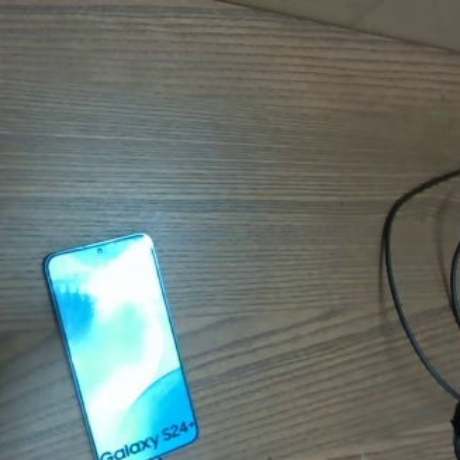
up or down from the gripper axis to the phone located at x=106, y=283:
down
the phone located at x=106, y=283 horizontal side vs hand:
left
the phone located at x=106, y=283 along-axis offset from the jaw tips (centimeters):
20.3
